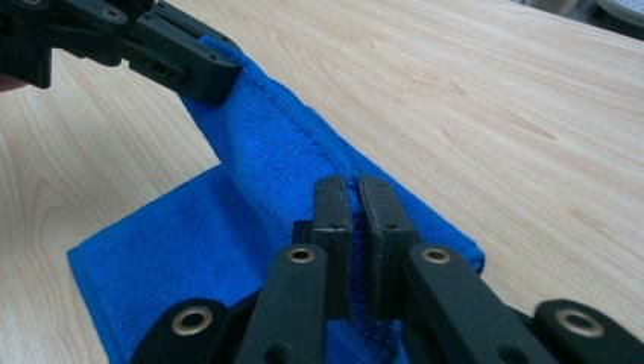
- In terms of depth, which comes first from the camera: the point at (41, 173) or the point at (88, 293)?
(A) the point at (41, 173)
(B) the point at (88, 293)
- B
- What distance separates the point at (568, 59) from the point at (18, 116)?
(A) 47.0 centimetres
(B) 69.7 centimetres
- A
- For this image, determine the depth of the point at (219, 257).
(A) 6.0 centimetres
(B) 29.5 centimetres
(C) 10.2 centimetres
(D) 17.4 centimetres
- D
- need distance the point at (454, 200) to the point at (88, 293)
(A) 12.2 centimetres
(B) 19.7 centimetres
- B
- depth of the point at (568, 59)
(A) 20.6 centimetres
(B) 14.6 centimetres
(C) 29.2 centimetres
- C
- Which lies at a shorter distance from the camera: the point at (18, 116) or the point at (454, 200)?
(A) the point at (454, 200)
(B) the point at (18, 116)
- A
- Measure the straight-line distance from the point at (219, 257) to the point at (213, 243).
- 0.9 centimetres
